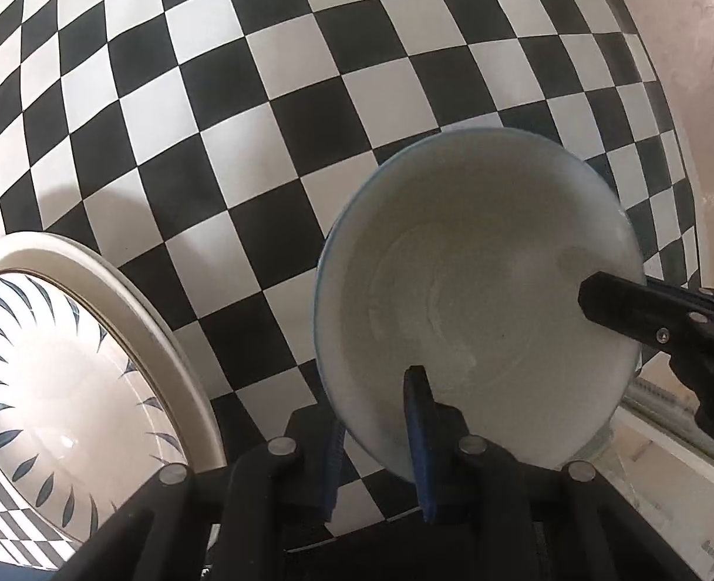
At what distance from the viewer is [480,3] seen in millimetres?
154

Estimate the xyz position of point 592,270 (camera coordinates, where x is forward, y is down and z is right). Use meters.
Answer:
(0.108, -0.007, 0.083)

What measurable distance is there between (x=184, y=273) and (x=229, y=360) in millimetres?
49

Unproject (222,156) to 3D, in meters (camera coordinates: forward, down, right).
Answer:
(0.156, -0.063, -0.065)

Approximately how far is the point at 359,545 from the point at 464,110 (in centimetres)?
27.5

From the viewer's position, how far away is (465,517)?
6.2 centimetres

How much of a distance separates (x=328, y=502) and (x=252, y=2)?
21.6cm

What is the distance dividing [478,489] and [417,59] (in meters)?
0.187

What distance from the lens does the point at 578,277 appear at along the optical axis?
108 mm

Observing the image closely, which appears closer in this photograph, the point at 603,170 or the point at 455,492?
the point at 455,492

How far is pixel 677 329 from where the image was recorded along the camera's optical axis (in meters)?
0.074

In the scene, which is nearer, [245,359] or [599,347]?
[599,347]

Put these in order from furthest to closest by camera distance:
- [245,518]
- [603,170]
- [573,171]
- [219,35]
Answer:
1. [603,170]
2. [219,35]
3. [573,171]
4. [245,518]

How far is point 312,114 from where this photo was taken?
0.518 feet

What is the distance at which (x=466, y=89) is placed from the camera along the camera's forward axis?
0.164 metres

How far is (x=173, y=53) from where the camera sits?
0.141 meters

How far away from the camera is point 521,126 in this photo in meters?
0.171

